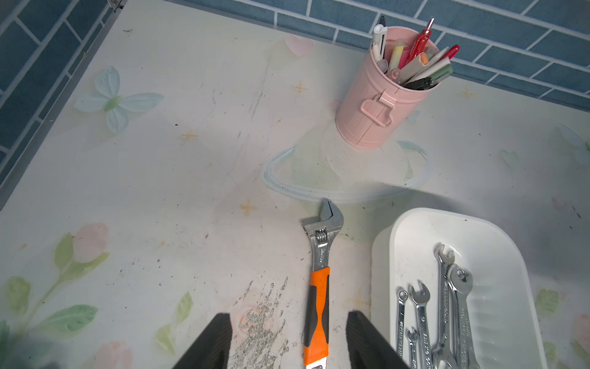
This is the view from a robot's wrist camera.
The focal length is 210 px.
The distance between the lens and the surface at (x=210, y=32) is 38.0 centimetres.
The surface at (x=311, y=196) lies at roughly 30.1 centimetres from the camera.
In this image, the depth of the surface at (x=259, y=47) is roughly 38.2 centimetres.
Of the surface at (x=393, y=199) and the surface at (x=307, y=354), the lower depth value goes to the surface at (x=307, y=354).
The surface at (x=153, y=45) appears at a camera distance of 35.6 centimetres.
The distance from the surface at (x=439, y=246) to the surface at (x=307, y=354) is 23.0 centimetres.
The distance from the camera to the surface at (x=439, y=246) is 29.8 centimetres.
